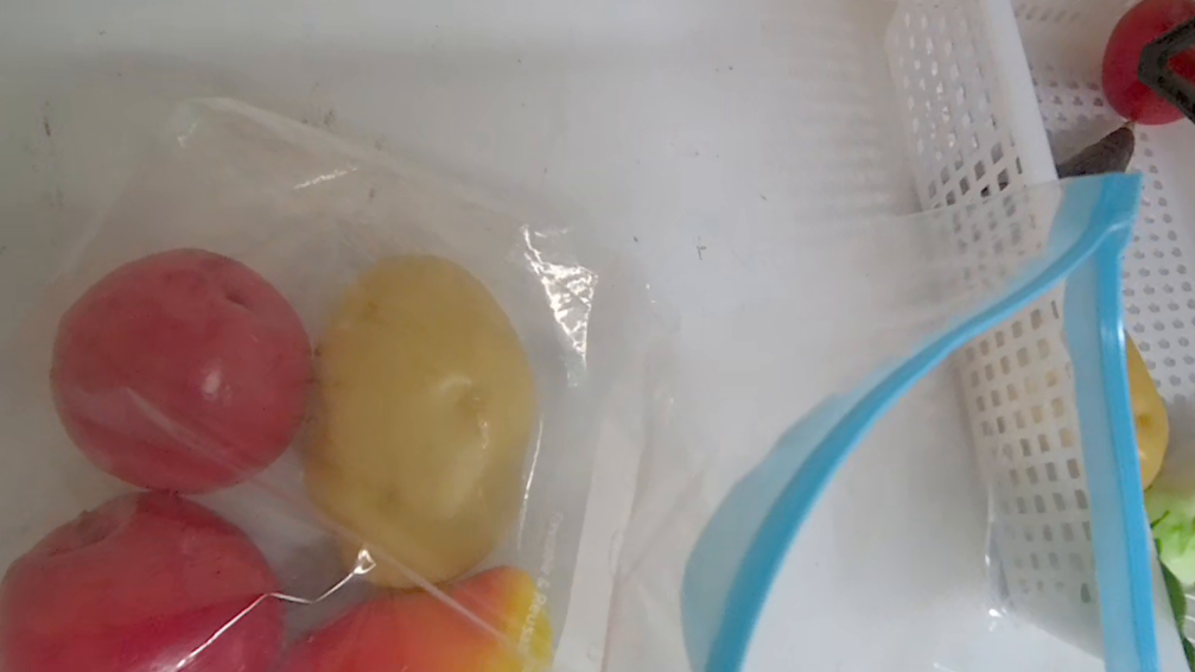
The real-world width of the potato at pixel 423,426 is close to 6 cm.
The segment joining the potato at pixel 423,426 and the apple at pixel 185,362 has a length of 6 cm.
